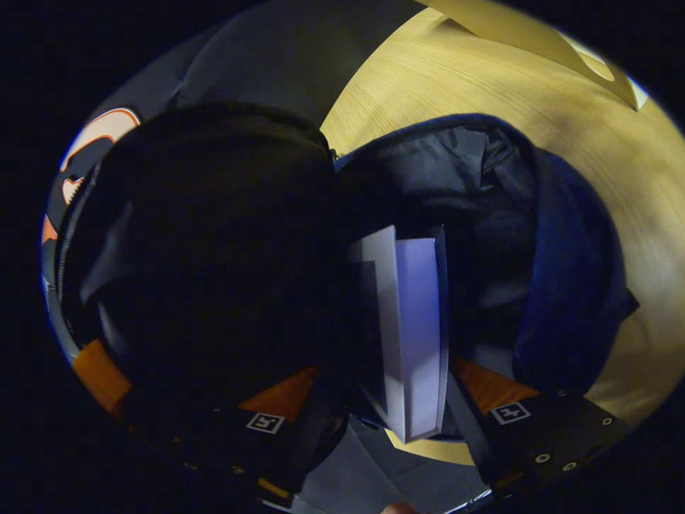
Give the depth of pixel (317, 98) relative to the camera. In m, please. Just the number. 0.383
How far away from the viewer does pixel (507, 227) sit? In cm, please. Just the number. 12.8
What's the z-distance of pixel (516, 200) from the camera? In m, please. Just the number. 0.122
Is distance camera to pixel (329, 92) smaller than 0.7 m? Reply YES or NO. YES
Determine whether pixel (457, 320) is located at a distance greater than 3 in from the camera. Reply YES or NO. YES
